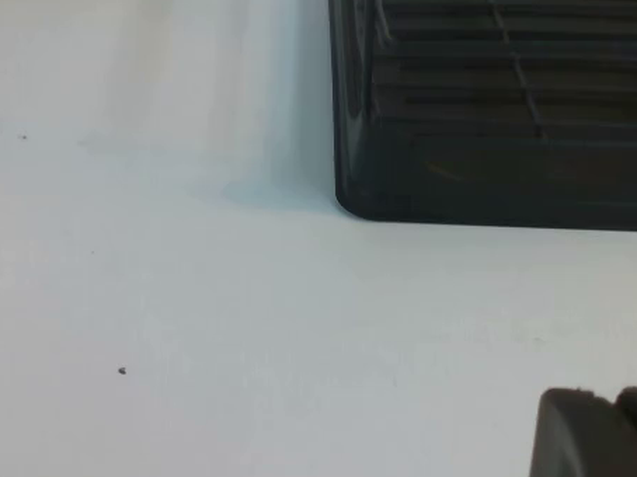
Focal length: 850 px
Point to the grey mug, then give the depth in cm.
I don't see a grey mug.
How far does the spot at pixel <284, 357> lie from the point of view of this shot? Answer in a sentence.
The spot at pixel <284, 357> is at a depth of 31.7 cm.
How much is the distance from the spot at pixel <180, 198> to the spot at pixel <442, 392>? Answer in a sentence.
As the crow flies, the spot at pixel <180, 198> to the spot at pixel <442, 392> is 15.4 cm.
